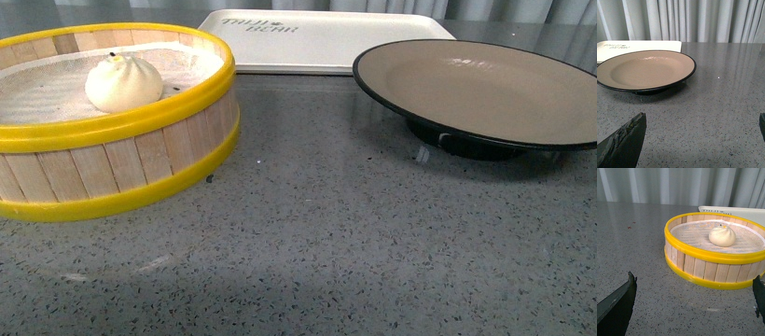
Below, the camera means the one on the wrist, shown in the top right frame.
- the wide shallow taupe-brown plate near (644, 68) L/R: Left
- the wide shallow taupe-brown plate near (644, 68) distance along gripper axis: 26.9 centimeters
